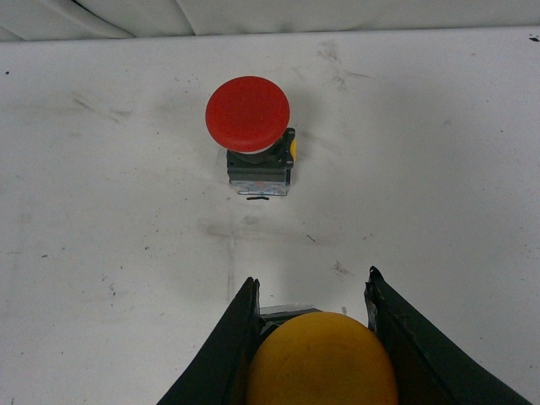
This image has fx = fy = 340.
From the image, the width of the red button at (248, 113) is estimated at 37 mm.
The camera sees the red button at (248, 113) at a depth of 151 mm.
